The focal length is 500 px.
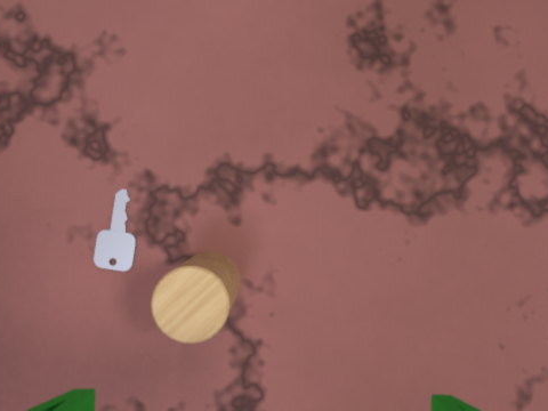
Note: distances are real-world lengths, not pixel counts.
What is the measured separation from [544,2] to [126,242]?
0.266m

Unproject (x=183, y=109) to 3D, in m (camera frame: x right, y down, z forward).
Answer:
(-0.050, -0.053, 0.276)

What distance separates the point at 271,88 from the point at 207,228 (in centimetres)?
8.5

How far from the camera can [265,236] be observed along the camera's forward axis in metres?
0.276

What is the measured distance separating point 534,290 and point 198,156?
202mm

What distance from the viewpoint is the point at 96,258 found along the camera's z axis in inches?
10.78

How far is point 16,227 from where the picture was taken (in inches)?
10.91

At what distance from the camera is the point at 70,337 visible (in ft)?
0.910

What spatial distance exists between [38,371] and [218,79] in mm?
187

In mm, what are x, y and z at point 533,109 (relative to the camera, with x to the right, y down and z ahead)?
(145, -54, 274)

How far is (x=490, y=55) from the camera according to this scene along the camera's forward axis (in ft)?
0.898

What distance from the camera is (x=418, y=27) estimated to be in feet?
0.899

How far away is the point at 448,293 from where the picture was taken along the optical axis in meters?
0.275

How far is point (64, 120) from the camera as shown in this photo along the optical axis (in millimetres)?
276
